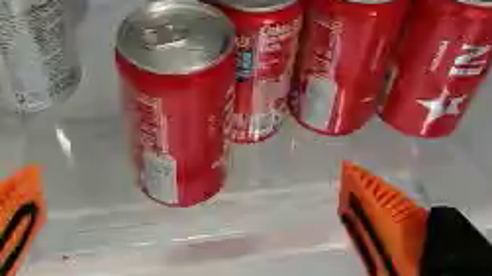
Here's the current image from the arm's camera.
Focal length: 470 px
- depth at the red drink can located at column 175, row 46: 20.8 centimetres
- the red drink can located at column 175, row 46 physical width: 5.1 centimetres
